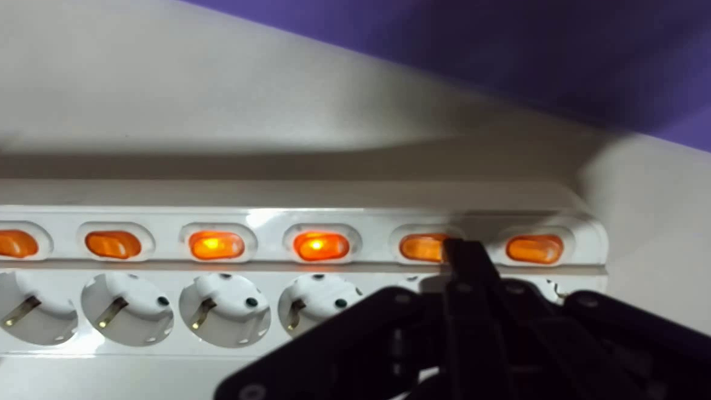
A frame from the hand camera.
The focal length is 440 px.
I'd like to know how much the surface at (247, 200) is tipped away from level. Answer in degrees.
86
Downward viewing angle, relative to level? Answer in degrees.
65
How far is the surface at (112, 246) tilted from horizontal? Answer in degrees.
1
